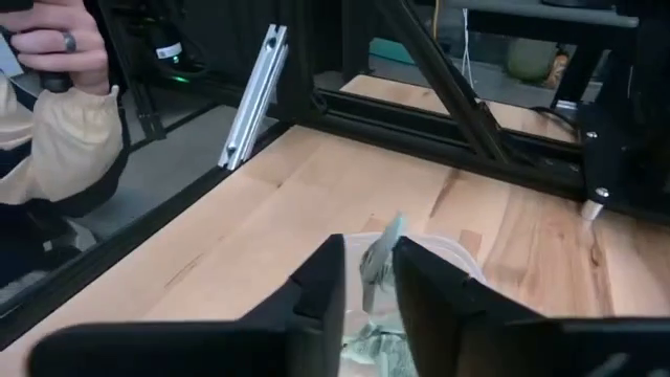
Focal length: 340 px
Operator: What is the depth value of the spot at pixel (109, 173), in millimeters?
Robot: It's roughly 517 millimeters from the lens.
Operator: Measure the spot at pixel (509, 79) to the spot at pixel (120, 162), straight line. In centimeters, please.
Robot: They're about 277.4 centimeters apart.
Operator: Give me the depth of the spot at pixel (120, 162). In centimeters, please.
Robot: It's 52.7 centimeters away.
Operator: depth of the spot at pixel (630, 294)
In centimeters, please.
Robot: Close to 22.4 centimeters.
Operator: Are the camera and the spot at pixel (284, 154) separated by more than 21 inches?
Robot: no
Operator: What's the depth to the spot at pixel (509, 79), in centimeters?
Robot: Estimated at 259.9 centimeters.
